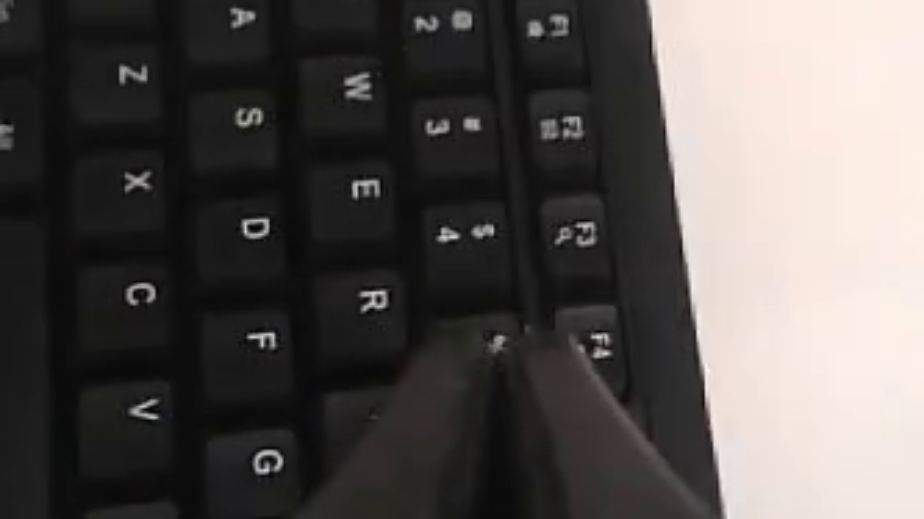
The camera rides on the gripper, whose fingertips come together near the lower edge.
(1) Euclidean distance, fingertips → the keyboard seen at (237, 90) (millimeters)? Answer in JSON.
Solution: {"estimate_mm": 127}
